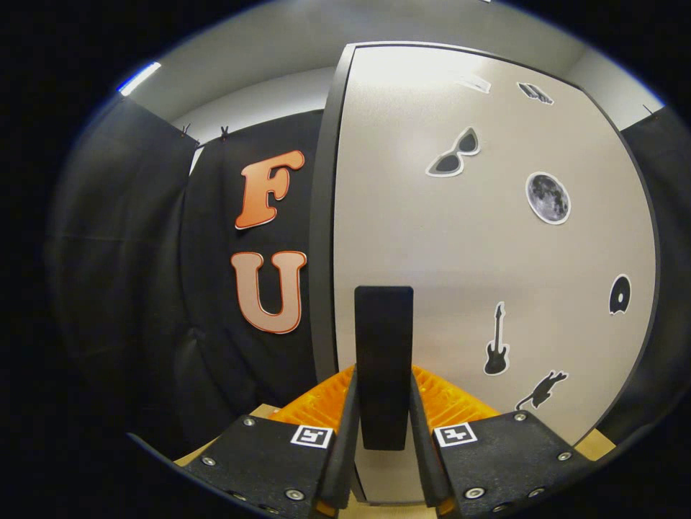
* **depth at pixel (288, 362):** 67.2 cm.
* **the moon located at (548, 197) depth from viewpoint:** 11.7 cm.
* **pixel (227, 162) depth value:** 84.1 cm.
